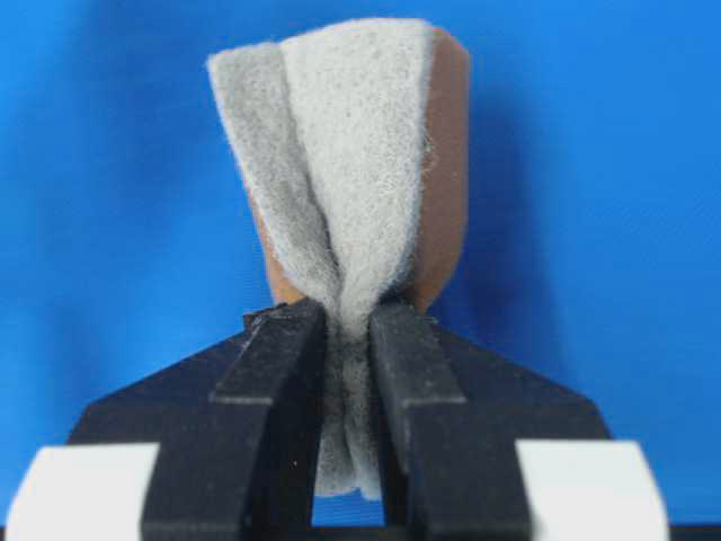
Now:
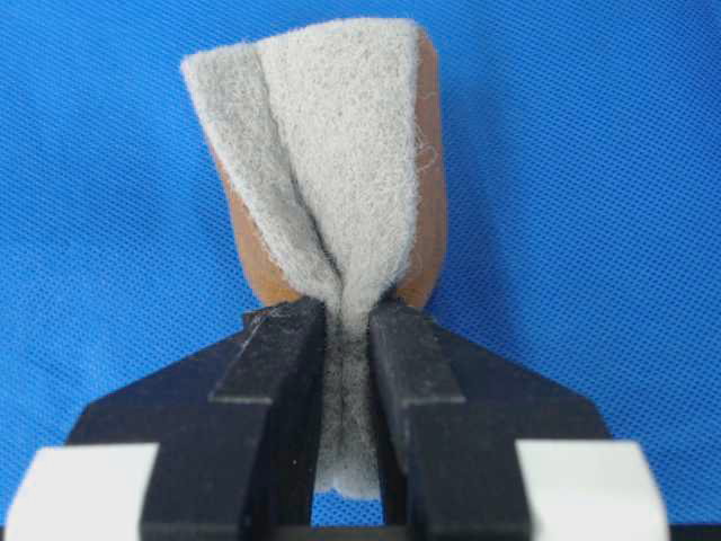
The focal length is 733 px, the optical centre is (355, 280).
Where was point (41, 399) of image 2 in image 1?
hidden
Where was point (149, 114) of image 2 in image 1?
[582, 104]
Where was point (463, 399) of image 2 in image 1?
on the gripper
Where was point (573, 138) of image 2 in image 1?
out of view
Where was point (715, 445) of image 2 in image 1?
out of view
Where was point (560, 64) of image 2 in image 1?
out of view
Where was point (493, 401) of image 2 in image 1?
on the gripper
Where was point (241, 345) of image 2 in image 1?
on the gripper
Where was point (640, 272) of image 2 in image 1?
out of view
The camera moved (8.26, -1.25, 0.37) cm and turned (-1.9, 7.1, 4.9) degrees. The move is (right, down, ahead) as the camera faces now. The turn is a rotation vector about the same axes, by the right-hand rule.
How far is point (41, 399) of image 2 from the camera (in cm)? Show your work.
In image 1: hidden, so can't triangulate
Depth by eye: about 17.7 cm
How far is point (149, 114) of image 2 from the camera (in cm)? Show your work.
In image 1: (582, 104)
Lens distortion: small
Corrected for the turn = (582, 104) rotated by (1.9, -7.1, -4.9) degrees = (471, 69)
Parallax in x = 471 - 149 = 322 px
Pixels from centre = 471 - 355 = 116 px
Depth = (focal length * move right - pixels from centre * move ahead) / parallax = (733 * 8.26 - 116 * 0.37) / 322 = (6054.58 - 42.92) / 322 = 6011.66 / 322 = 18.7 cm
